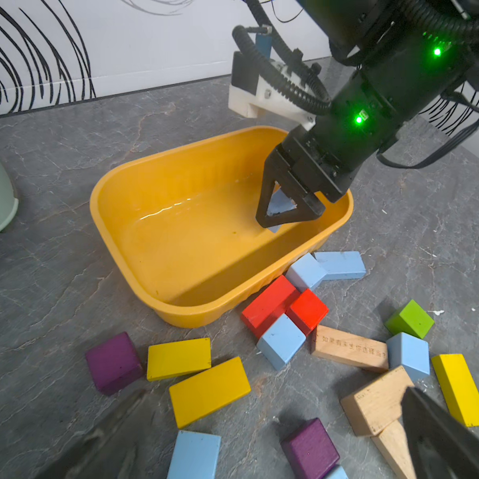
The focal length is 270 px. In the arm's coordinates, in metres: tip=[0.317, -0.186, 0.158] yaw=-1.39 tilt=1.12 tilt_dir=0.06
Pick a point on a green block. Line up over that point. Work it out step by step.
Green block: at (410, 321)
Spot straight below the gripper: (232, 426)
Gap right in the picture ≈ 0.171 m
Gap up in the picture ≈ 0.083 m
Picture right, in the arm's axes = (cos(yaw), sin(yaw)) = (cos(-1.39), sin(-1.39)) = (0.180, -0.984)
Picture up, in the arm's axes = (-sin(yaw), cos(yaw)) = (0.984, 0.180)
Move = gap right × picture right + gap up × picture up = 0.171 × (0.180, -0.984) + 0.083 × (0.984, 0.180) = (0.112, -0.153) m
New position = tip + move = (0.317, -0.186) + (0.112, -0.153) = (0.429, -0.339) m
Length of the move = √(0.112² + (-0.153)²) = 0.190 m
Lined up before the move (within 0.02 m)? 0.190 ≥ 0.02, so no
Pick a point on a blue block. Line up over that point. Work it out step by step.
Blue block: at (197, 448)
Spot straight below the gripper: (232, 426)
Gap right in the picture ≈ -0.026 m
Gap up in the picture ≈ -0.015 m
Picture right, in the arm's axes = (cos(yaw), sin(yaw)) = (cos(-1.39), sin(-1.39)) = (0.180, -0.984)
Picture up, in the arm's axes = (-sin(yaw), cos(yaw)) = (0.984, 0.180)
Move = gap right × picture right + gap up × picture up = -0.026 × (0.180, -0.984) + (-0.015) × (0.984, 0.180) = (-0.019, 0.023) m
New position = tip + move = (0.317, -0.186) + (-0.019, 0.023) = (0.298, -0.163) m
Length of the move = √((-0.019)² + 0.023²) = 0.030 m
Lined up before the move (within 0.02 m)? 0.030 ≥ 0.02, so no
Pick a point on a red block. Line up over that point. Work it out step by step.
Red block: at (280, 295)
Spot straight below the gripper: (232, 426)
Gap right in the picture ≈ 0.037 m
Gap up in the picture ≈ 0.104 m
Picture right, in the arm's axes = (cos(yaw), sin(yaw)) = (cos(-1.39), sin(-1.39)) = (0.180, -0.984)
Picture up, in the arm's axes = (-sin(yaw), cos(yaw)) = (0.984, 0.180)
Move = gap right × picture right + gap up × picture up = 0.037 × (0.180, -0.984) + 0.104 × (0.984, 0.180) = (0.109, -0.018) m
New position = tip + move = (0.317, -0.186) + (0.109, -0.018) = (0.426, -0.204) m
Length of the move = √(0.109² + (-0.018)²) = 0.110 m
Lined up before the move (within 0.02 m)? 0.110 ≥ 0.02, so no
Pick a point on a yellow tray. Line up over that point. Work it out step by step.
Yellow tray: at (173, 205)
Spot straight below the gripper: (232, 426)
Gap right in the picture ≈ -0.088 m
Gap up in the picture ≈ 0.203 m
Picture right, in the arm's axes = (cos(yaw), sin(yaw)) = (cos(-1.39), sin(-1.39)) = (0.180, -0.984)
Picture up, in the arm's axes = (-sin(yaw), cos(yaw)) = (0.984, 0.180)
Move = gap right × picture right + gap up × picture up = -0.088 × (0.180, -0.984) + 0.203 × (0.984, 0.180) = (0.184, 0.123) m
New position = tip + move = (0.317, -0.186) + (0.184, 0.123) = (0.501, -0.063) m
Length of the move = √(0.184² + 0.123²) = 0.221 m
Lined up before the move (within 0.02 m)? 0.221 ≥ 0.02, so no
